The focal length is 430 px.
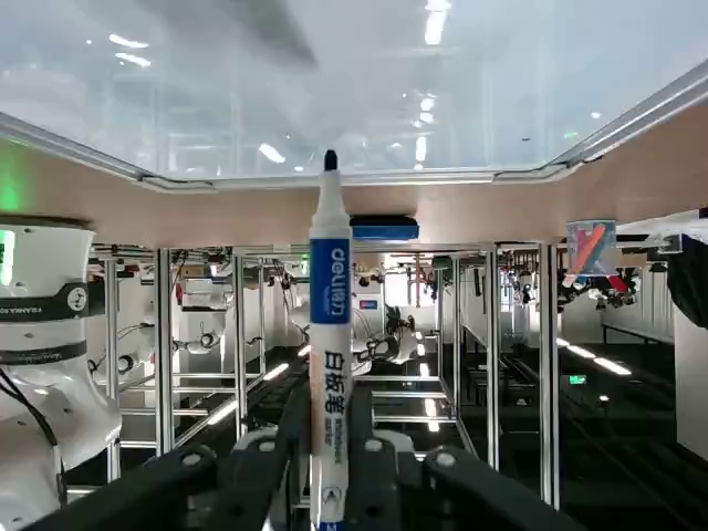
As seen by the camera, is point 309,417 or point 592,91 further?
point 592,91

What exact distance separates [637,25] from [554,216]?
0.574 metres

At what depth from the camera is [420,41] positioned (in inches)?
5.11

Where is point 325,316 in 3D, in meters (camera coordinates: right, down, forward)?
(-0.010, 0.015, 0.140)

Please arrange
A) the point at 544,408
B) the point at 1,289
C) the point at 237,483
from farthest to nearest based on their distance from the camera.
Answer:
1. the point at 544,408
2. the point at 1,289
3. the point at 237,483

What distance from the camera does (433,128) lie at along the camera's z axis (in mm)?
212

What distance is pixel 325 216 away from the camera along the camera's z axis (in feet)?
0.470

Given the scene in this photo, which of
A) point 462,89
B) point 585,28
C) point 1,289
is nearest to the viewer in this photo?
point 585,28

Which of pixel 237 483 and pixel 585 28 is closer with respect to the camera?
pixel 237 483

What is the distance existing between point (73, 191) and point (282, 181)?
0.735ft

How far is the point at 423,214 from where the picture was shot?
60.8 cm

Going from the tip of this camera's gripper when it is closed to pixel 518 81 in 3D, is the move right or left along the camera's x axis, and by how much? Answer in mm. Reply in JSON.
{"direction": "right", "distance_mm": 68}

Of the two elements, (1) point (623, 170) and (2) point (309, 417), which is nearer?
(2) point (309, 417)

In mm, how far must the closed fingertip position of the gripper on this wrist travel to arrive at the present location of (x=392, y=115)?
128

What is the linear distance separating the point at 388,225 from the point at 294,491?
550 millimetres

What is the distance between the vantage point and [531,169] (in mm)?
298

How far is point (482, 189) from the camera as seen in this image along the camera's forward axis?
1.329 feet

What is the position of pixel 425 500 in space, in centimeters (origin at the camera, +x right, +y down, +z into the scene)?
(1.6, 5.3, 10.0)

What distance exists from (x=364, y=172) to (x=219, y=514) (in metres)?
0.254

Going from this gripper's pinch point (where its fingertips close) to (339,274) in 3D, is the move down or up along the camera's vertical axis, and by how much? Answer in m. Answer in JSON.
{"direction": "up", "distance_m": 0.050}

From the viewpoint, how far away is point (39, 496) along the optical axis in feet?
1.915

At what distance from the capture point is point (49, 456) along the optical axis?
59.7 cm

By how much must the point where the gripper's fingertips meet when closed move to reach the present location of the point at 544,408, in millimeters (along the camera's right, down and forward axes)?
(551, 344, 1071)

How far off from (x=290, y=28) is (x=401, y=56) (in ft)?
0.124

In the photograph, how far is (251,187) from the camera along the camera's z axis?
1.099 ft

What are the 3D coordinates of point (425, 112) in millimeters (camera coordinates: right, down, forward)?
(31, -71, 190)

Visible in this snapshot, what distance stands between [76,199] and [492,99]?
1.426 feet
